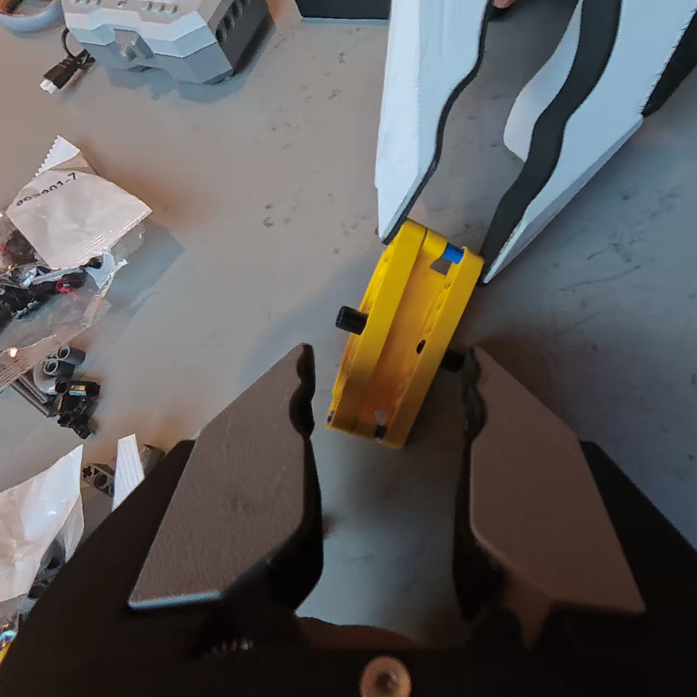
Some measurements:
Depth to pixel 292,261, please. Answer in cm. Roughly 19.3 centimetres from the viewpoint.
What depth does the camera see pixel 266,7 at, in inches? The depth is 9.6 inches.
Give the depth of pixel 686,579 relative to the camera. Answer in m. It's 0.057 metres away.
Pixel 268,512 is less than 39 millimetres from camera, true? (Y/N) N
